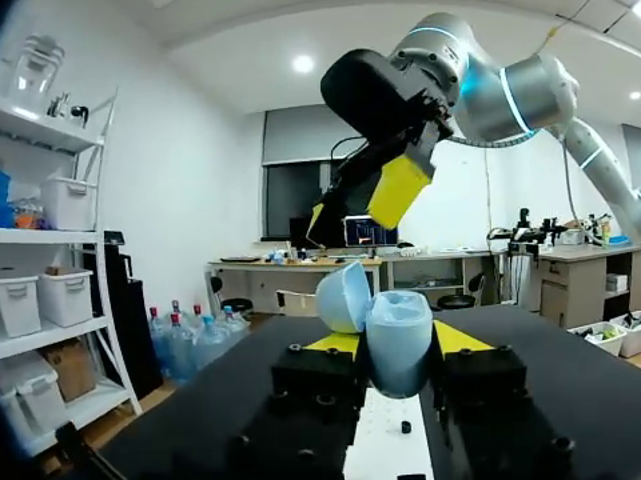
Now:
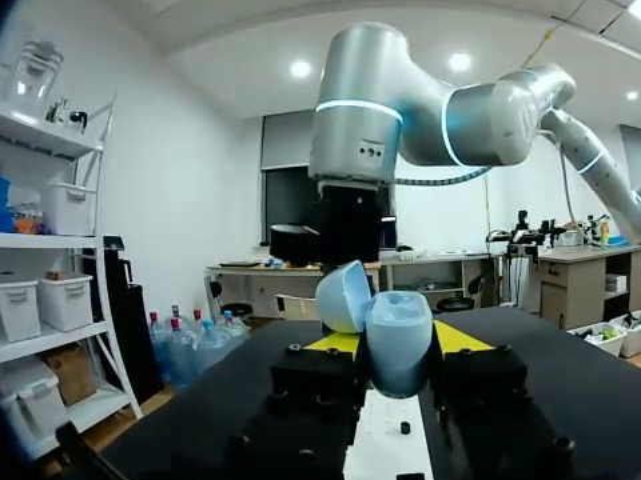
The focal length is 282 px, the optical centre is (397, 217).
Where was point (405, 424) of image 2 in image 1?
[405, 423]
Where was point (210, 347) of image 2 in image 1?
[210, 343]
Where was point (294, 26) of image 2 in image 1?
[297, 21]
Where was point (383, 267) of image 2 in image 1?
[384, 263]
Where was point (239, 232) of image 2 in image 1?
[240, 228]
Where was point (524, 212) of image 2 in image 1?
[525, 210]
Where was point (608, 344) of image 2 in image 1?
[608, 344]
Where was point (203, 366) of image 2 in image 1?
[203, 362]
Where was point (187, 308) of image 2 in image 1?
[187, 303]
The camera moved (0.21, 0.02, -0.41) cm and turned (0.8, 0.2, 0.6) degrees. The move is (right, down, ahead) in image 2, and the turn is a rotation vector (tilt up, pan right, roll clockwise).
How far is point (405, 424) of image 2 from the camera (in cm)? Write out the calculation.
Same point in image 1: (405, 423)
Lens distortion: too large to triangulate
Estimated depth ≈ 24.2 cm
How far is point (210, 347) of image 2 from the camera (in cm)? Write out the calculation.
Same point in image 1: (210, 343)
Lens distortion: too large to triangulate
Estimated depth ≈ 120.7 cm
